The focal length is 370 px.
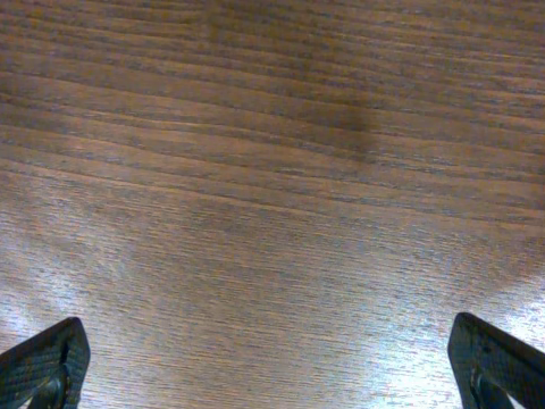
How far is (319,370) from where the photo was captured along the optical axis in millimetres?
155

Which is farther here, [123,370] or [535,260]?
[123,370]

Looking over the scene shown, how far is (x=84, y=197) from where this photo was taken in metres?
0.136

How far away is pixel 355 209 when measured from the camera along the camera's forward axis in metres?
0.131

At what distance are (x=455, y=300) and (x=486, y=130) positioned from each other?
0.211 feet

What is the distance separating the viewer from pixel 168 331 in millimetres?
154

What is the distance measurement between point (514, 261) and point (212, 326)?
0.118 meters

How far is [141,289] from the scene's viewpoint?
0.148m

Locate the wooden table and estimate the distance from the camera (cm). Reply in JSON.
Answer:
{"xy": [270, 169], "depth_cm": 12.8}

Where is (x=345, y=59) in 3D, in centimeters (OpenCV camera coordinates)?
(2.3, -4.5, 11.5)

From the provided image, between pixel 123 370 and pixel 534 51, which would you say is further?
pixel 123 370

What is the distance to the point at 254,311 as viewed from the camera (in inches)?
5.82

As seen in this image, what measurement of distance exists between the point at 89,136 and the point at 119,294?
6.4 centimetres

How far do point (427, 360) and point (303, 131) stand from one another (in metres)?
0.107

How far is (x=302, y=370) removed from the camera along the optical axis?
0.512ft

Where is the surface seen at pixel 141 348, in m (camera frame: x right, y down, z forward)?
(-0.056, 0.062, 0.158)

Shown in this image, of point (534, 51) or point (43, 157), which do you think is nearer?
point (534, 51)

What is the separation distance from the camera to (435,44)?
0.112 m
